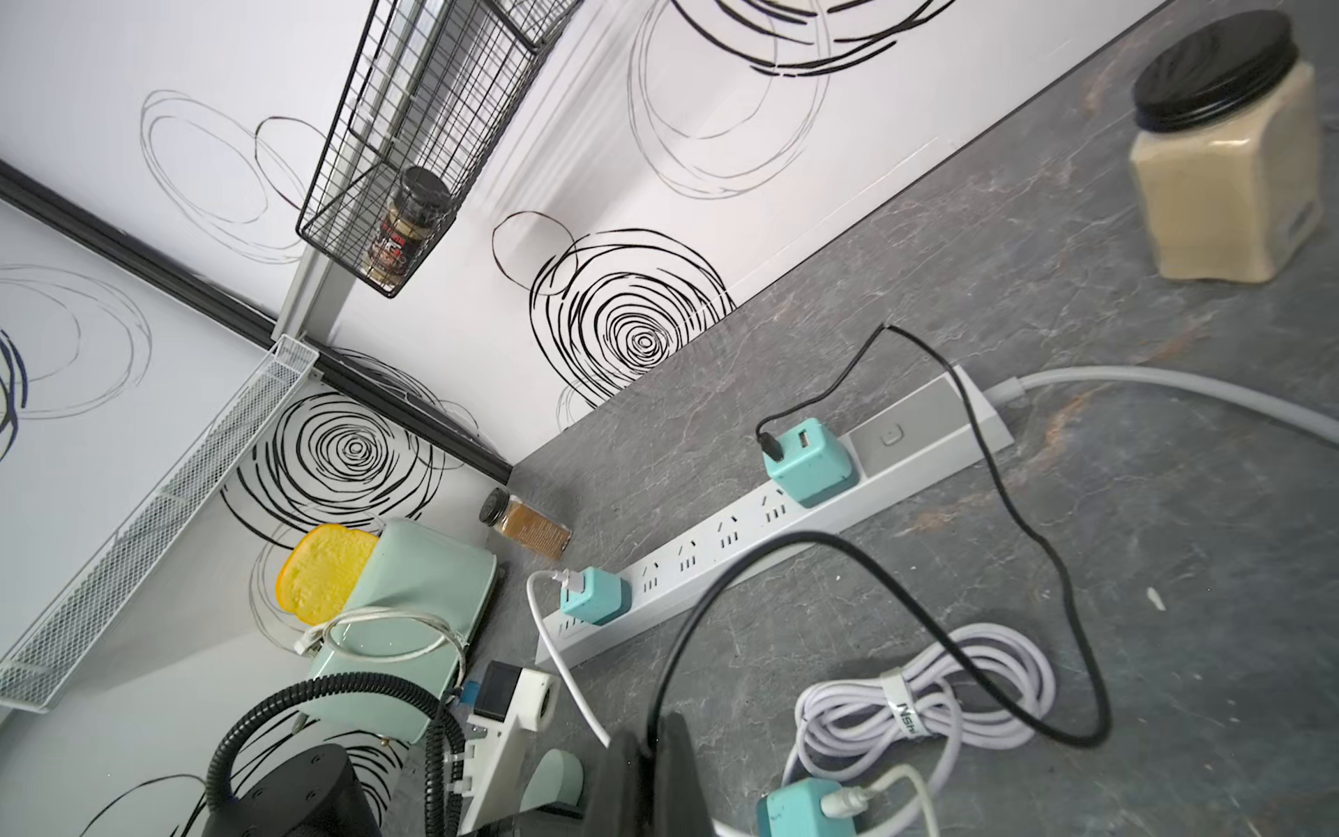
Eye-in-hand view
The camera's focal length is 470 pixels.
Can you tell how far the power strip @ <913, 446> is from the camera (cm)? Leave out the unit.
29.6
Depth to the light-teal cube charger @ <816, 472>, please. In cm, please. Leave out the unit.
30.5
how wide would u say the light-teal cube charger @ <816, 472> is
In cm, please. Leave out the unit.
4.7
